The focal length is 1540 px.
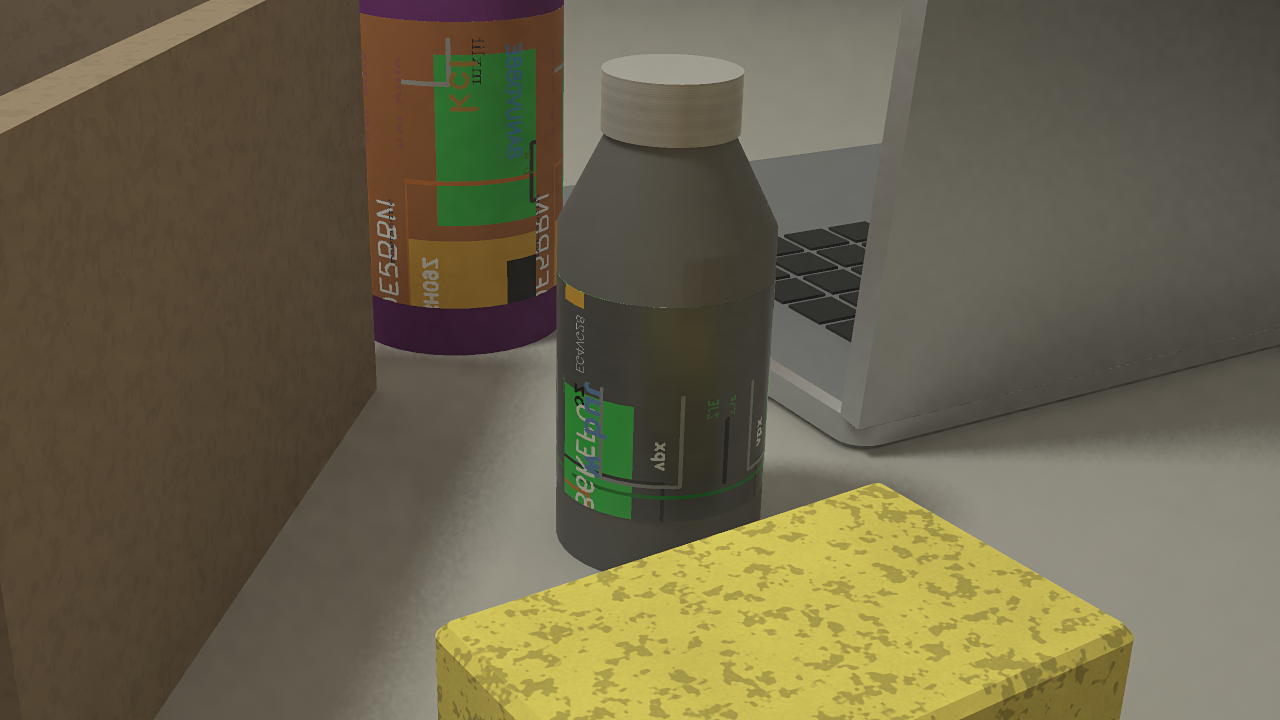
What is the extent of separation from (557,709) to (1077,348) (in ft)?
0.786

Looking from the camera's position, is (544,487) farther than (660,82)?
Yes

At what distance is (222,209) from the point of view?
0.310 meters

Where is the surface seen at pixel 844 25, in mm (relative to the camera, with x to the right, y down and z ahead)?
(128, -209, 964)

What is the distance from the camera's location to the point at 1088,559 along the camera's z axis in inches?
14.04

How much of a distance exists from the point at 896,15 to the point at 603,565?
73.0cm

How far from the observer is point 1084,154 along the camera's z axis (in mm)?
395

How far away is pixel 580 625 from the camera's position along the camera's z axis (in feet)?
0.857

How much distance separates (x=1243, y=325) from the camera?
0.464 metres

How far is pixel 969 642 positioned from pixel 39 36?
28.2cm

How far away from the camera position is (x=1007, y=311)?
0.407m

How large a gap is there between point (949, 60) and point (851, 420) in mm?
97

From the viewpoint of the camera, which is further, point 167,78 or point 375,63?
point 375,63

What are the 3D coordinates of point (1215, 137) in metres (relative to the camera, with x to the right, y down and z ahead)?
(0.156, -0.060, 0.418)

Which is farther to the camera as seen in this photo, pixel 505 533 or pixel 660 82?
pixel 505 533

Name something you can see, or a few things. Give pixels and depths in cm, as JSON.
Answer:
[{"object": "laptop", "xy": [1033, 215], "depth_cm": 39.5}]

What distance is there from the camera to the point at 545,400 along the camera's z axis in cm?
43.1

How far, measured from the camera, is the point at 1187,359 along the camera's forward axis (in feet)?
1.503
